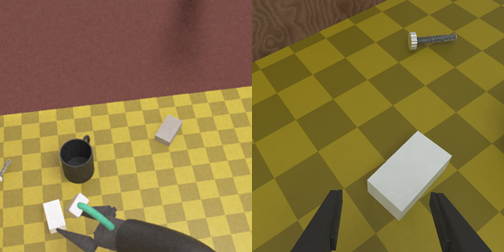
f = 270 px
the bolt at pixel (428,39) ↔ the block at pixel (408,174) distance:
207 mm
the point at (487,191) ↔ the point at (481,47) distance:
210 mm
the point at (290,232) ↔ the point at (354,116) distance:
141 mm
